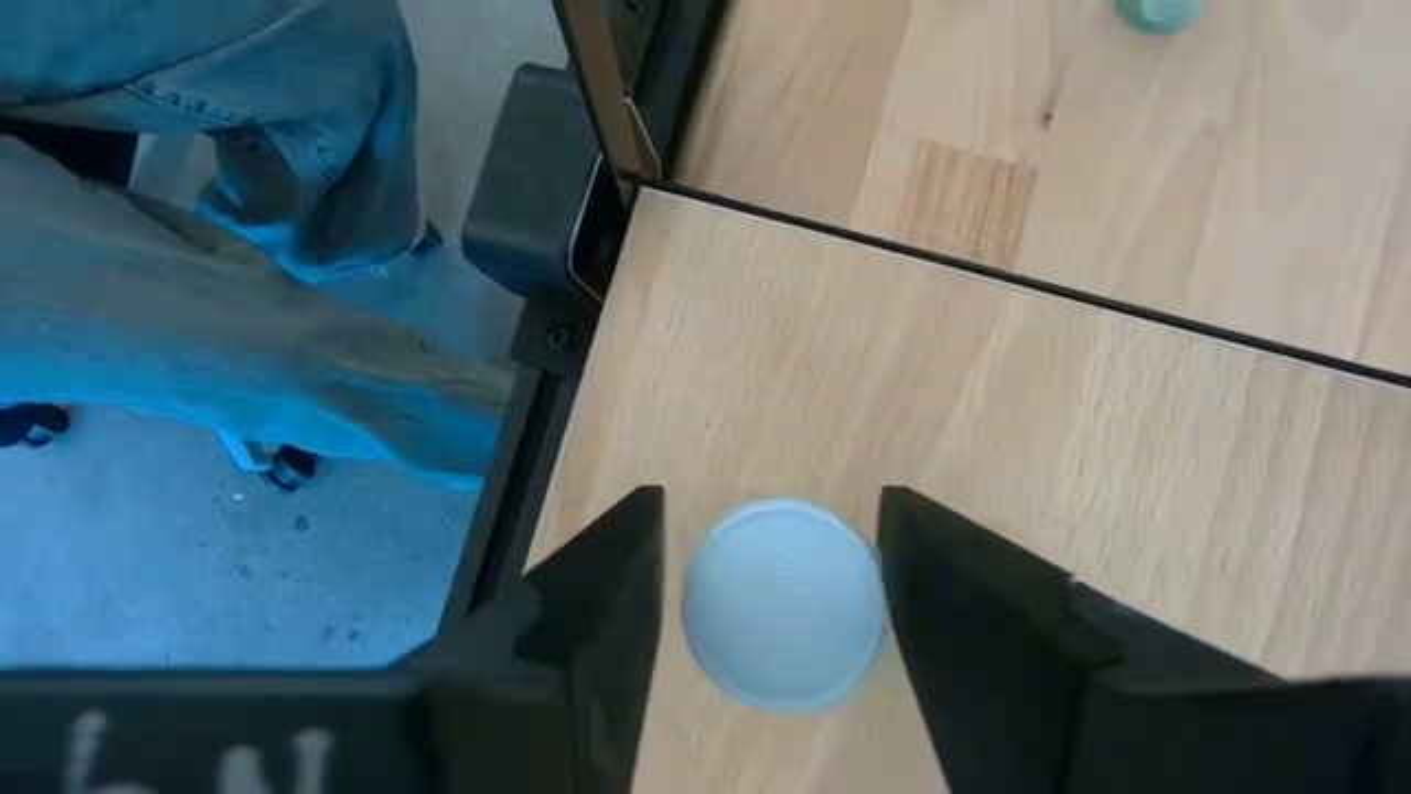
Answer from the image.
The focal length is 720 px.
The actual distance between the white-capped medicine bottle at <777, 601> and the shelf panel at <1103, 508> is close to 97 mm.
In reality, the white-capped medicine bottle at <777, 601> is 26 mm wide.
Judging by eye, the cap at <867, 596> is 89 mm from the camera.
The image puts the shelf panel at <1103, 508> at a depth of 150 mm.
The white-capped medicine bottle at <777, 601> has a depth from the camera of 89 mm.
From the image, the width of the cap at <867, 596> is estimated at 25 mm.
